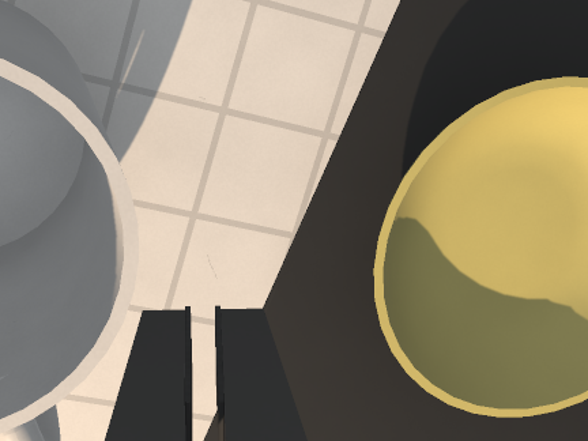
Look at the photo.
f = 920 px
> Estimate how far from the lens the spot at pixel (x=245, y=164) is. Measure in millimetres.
289 mm
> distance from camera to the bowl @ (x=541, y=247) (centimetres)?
32.5 cm
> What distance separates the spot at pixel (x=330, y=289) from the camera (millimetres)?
312 mm
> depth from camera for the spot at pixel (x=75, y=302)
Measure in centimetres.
20.6 cm
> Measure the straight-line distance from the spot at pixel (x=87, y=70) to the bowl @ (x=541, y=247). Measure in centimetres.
16.5 cm
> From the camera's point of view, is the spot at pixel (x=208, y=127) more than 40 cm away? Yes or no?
no
